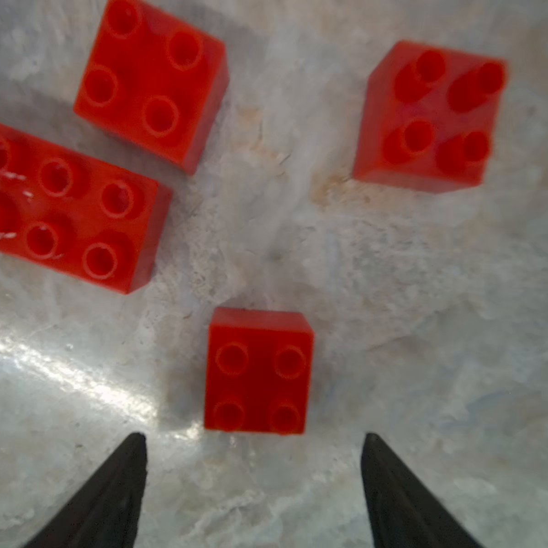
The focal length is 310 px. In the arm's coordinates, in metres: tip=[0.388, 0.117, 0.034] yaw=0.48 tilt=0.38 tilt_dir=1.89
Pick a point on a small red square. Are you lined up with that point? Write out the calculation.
Small red square: at (259, 370)
Spot straight below the gripper: (258, 413)
Error right in the picture: about -0.001 m
Error up in the picture: about 0.024 m
Picture right, in the arm's axes = (cos(yaw), sin(yaw)) = (cos(0.48), sin(0.48)) = (0.887, 0.462)
Picture up, in the arm's axes = (-sin(yaw), cos(yaw)) = (-0.462, 0.887)
Move = error right * picture right + error up * picture up = -0.001 * (0.887, 0.462) + 0.024 * (-0.462, 0.887) = (-0.012, 0.021) m
Goal = tip + move = (0.388, 0.117) + (-0.012, 0.021) = (0.376, 0.138) m
Distance to move = sqrt((-0.012)^2 + 0.021^2) = 0.024 m
Lined up (within 0.02 m)? 0.024 >= 0.02, so no
